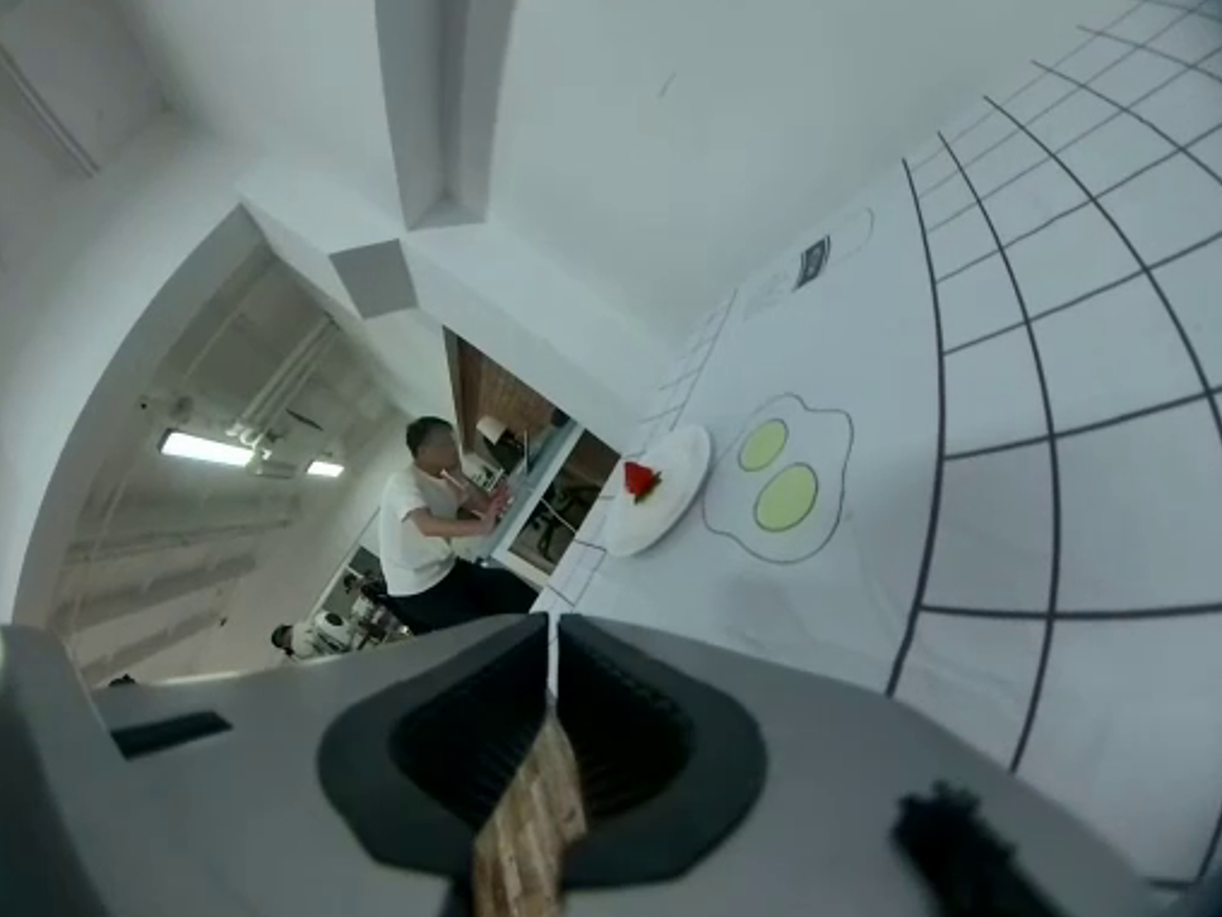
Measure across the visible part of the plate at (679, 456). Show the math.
Physical size: about 15.0 cm
Edge pixels: (604, 537), (706, 434)
Apparent size = sqrt((706 - 604)^2 + (537 - 434)^2) = 145 px
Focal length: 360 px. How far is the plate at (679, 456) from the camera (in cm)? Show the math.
Distance = focal length * physical size / apparent size = 360 * 15.0 / 145 = 37.2 cm
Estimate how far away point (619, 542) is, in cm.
35.0
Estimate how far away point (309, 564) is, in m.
4.44
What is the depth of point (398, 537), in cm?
146.0
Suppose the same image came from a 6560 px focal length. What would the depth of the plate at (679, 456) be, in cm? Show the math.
Distance = focal length * physical size / apparent size = 6560 * 15.0 / 145 = 678.6 cm
